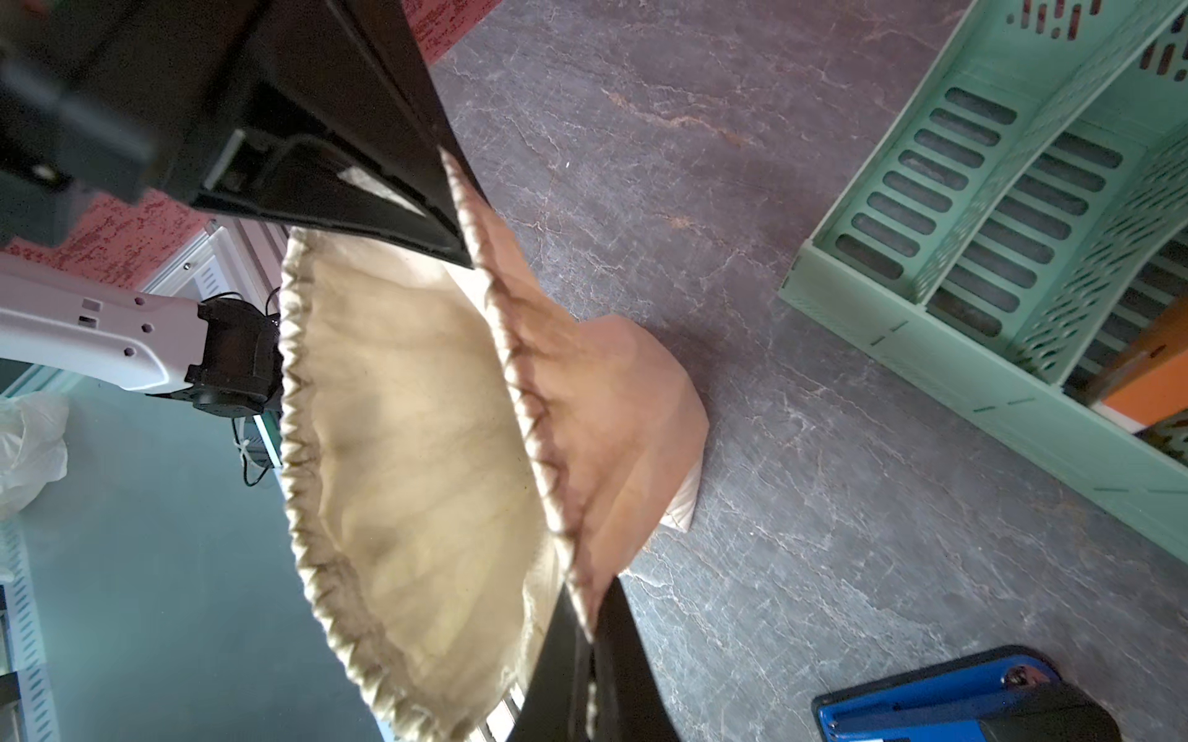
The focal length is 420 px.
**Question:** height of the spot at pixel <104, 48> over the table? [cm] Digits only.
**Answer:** 36

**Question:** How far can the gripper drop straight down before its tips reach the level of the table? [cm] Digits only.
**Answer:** 28

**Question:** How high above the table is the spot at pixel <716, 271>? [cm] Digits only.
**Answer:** 0

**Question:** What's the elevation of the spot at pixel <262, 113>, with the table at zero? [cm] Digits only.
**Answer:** 33

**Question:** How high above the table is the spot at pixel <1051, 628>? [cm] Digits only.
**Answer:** 0

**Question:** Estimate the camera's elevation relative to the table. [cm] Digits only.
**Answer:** 39

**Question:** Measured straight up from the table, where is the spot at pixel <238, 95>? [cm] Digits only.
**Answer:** 34

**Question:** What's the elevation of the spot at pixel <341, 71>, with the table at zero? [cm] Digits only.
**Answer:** 33

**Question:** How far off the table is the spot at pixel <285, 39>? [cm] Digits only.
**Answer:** 34

